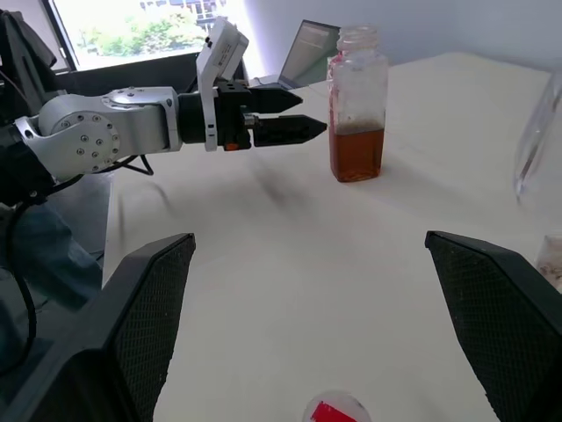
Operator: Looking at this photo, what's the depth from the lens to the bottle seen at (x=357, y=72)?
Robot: 325 mm.
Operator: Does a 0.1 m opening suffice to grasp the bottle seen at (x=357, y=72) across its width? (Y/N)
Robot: Y.
